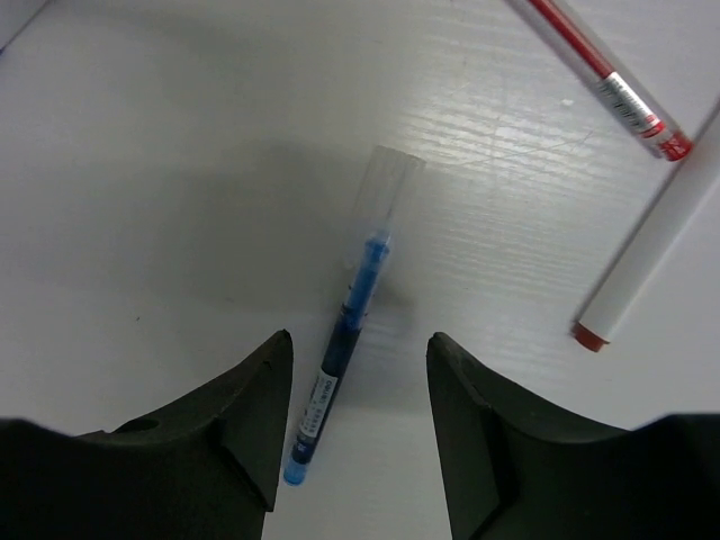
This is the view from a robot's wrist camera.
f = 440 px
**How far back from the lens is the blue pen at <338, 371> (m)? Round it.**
about 0.16 m

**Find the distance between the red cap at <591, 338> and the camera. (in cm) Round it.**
about 16 cm

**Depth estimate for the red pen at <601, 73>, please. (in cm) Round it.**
about 13 cm

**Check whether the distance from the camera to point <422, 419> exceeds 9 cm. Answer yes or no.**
yes

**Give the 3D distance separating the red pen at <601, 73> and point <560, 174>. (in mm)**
about 32 mm

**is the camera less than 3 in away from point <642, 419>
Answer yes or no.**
no

